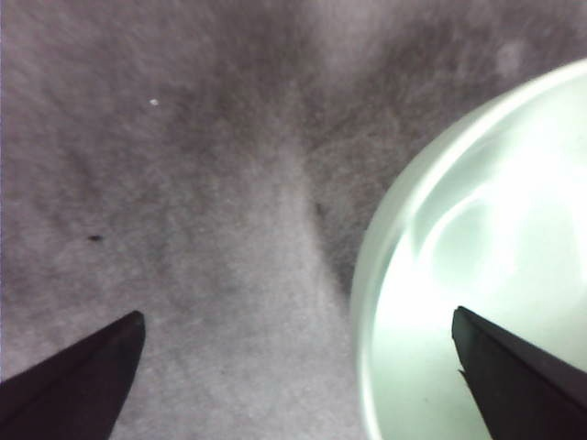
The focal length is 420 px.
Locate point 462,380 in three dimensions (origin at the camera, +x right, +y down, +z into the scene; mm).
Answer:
(58, 57, 150)

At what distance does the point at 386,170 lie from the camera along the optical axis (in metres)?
0.147

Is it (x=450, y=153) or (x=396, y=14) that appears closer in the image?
(x=450, y=153)

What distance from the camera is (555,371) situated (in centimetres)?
8.4

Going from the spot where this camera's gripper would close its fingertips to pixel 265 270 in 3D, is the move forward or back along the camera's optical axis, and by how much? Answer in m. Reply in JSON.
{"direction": "forward", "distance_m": 0.023}

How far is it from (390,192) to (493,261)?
0.197 ft

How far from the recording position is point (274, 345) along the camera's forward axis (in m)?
0.151

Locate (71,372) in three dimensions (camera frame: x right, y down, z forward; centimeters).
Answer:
(-4.9, 3.3, 9.0)

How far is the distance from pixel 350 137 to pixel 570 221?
0.286 ft

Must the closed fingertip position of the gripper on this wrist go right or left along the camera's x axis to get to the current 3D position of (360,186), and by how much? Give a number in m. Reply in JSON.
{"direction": "right", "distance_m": 0.020}

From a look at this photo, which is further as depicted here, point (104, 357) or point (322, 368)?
point (322, 368)

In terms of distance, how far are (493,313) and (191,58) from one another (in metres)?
0.139

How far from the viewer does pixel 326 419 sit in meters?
0.160

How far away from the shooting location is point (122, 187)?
133 mm

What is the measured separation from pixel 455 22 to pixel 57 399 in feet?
0.510

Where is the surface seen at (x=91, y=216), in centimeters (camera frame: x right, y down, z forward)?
(-6.7, -0.1, 13.3)

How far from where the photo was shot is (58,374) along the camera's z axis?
0.087m

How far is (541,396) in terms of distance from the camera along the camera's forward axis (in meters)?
0.083

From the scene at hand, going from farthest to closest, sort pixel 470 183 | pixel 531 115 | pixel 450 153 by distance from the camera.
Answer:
1. pixel 470 183
2. pixel 531 115
3. pixel 450 153

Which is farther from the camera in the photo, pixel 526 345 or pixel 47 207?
pixel 47 207

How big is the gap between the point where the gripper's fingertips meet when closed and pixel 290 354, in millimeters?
36

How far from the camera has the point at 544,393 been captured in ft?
0.270

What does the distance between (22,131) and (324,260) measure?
0.340 feet

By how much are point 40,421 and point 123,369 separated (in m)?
0.029

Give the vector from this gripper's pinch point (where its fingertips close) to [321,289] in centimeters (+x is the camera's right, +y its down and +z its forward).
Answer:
(0.7, -0.5, 2.7)

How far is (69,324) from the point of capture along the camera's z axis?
5.43 inches

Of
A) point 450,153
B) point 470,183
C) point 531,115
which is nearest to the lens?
point 450,153
